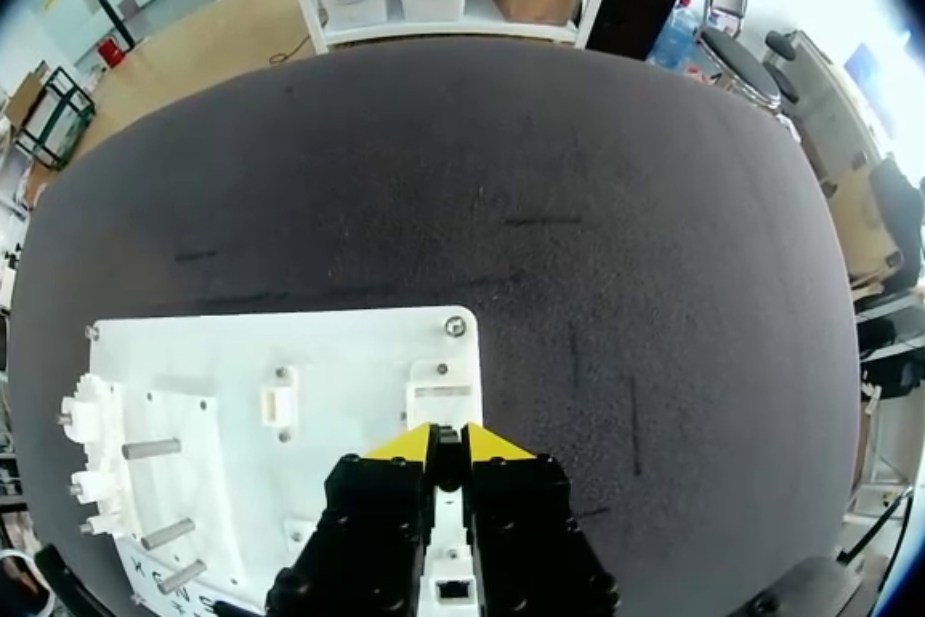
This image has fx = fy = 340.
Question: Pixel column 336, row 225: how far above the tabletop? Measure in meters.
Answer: 0.000 meters

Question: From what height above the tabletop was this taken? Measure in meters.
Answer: 0.161 meters

